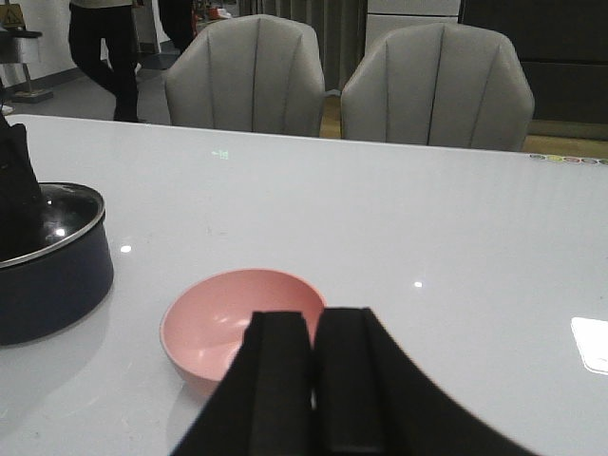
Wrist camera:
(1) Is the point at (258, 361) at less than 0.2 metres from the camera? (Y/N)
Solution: Y
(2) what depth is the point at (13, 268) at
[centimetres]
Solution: about 39.1 centimetres
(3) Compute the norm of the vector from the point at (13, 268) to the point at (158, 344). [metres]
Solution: about 0.136 metres
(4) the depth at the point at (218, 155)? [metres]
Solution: about 0.846 metres
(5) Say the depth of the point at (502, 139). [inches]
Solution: about 44.8 inches
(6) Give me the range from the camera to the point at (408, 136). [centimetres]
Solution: about 127.8 centimetres
